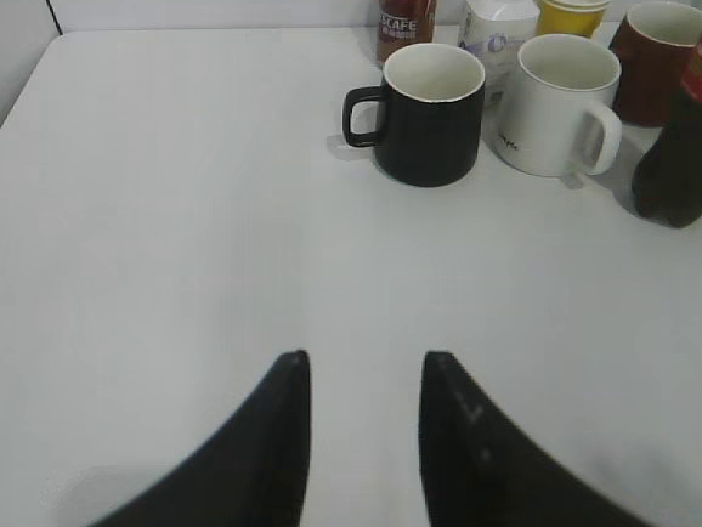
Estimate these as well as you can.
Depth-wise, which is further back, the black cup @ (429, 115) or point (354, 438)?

The black cup @ (429, 115) is farther.

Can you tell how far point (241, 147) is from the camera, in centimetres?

It's 52.6 centimetres away.

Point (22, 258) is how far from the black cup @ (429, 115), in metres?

My estimate is 0.313 metres.

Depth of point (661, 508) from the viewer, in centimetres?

Estimated at 32.6 centimetres.

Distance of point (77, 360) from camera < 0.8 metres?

yes

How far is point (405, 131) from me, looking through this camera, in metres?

Close to 0.449 metres.

